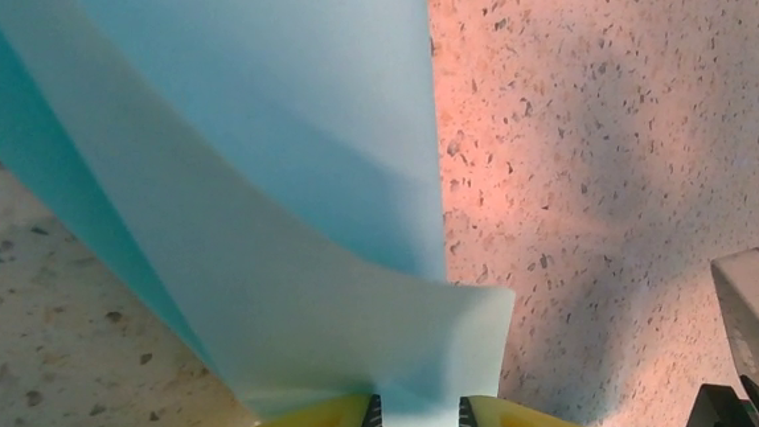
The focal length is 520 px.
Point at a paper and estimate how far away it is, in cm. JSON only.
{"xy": [283, 177], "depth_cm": 7.6}
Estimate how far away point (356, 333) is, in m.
0.088
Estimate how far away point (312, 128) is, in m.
0.078
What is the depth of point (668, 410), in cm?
26.3
